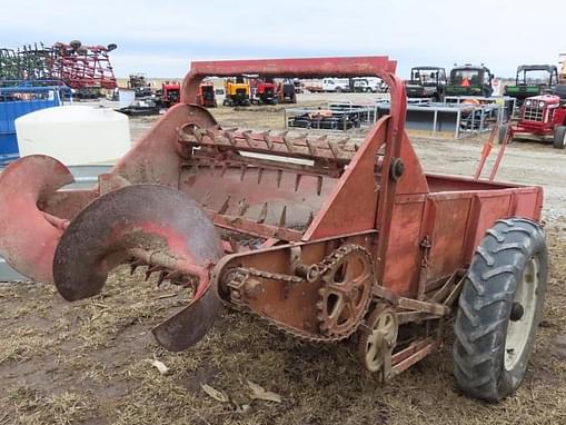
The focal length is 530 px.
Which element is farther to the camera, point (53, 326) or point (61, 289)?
point (53, 326)

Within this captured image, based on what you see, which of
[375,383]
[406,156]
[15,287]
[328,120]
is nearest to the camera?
[406,156]

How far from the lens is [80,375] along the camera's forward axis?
3.12 metres

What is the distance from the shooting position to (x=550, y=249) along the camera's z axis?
5.44m

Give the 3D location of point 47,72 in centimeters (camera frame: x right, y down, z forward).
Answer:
(-1081, -640, 2479)

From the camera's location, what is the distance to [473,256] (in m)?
3.03

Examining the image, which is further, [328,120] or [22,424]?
[328,120]

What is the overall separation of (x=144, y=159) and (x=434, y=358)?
7.07 feet

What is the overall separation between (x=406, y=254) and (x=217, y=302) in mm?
1208

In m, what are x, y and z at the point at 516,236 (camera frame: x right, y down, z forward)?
(1.24, 0.13, 2.75)

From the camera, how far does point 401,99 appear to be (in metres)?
2.31

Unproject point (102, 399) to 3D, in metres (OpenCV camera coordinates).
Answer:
(-0.98, 1.02, 2.86)

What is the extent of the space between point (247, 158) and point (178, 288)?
64.2 inches

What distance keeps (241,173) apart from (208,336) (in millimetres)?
1126

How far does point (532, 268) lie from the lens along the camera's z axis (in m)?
3.09

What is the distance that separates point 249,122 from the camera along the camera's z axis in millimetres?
19367

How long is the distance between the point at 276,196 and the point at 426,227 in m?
0.95

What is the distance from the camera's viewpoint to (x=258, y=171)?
329cm

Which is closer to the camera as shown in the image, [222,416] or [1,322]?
[222,416]

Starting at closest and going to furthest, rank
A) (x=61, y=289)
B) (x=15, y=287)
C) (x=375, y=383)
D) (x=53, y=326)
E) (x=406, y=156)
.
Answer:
(x=61, y=289), (x=406, y=156), (x=375, y=383), (x=53, y=326), (x=15, y=287)

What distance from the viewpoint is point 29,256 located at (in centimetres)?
264

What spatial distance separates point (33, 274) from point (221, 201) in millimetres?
1131

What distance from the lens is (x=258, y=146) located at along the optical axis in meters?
3.01
